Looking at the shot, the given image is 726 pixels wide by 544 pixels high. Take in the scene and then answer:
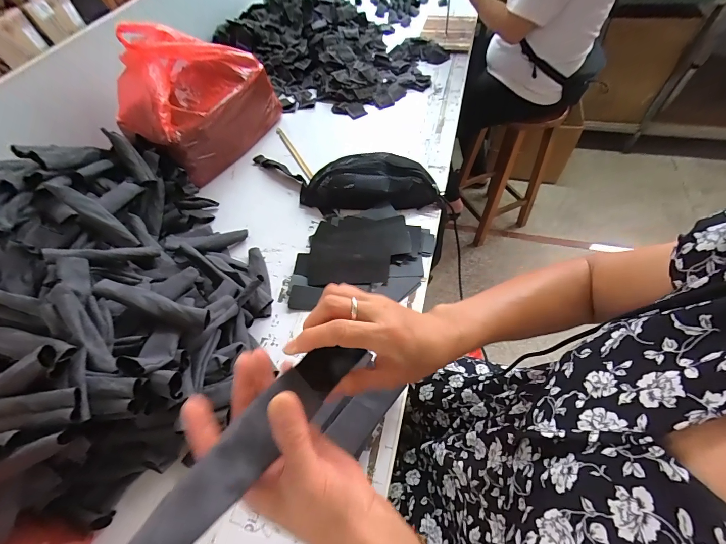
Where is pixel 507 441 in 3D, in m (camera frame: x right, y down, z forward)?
(0.153, 0.179, 0.346)

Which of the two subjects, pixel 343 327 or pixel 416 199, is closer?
pixel 343 327

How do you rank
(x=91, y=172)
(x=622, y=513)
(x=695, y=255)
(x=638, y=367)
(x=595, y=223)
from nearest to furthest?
(x=622, y=513), (x=638, y=367), (x=695, y=255), (x=91, y=172), (x=595, y=223)

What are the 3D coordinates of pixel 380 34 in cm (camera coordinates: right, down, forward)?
(6.2, -85.9, 118.1)

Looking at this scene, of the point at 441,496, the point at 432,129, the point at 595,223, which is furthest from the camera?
the point at 595,223

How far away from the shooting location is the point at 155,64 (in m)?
0.69

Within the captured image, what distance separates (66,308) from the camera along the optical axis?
0.39m

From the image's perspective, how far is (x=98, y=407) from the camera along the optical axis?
1.199 ft

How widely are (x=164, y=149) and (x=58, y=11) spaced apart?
215.1 centimetres

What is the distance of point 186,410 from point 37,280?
396mm

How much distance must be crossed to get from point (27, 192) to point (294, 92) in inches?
28.68

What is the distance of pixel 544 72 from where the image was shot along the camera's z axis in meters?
0.98

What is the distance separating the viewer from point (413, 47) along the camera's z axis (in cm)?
109.2

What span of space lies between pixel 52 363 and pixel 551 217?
198.4cm

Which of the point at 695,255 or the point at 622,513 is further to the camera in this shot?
the point at 695,255

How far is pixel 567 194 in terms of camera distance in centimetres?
175.3

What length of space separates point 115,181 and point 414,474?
0.78 metres

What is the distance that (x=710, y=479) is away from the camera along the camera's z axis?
16.5 cm

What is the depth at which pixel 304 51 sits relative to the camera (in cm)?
104.6

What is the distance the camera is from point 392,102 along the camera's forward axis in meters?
0.95

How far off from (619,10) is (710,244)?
4.415ft

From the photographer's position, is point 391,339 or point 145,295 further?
point 145,295

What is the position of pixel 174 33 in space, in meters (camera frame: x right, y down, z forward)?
(-0.416, -0.527, 0.724)
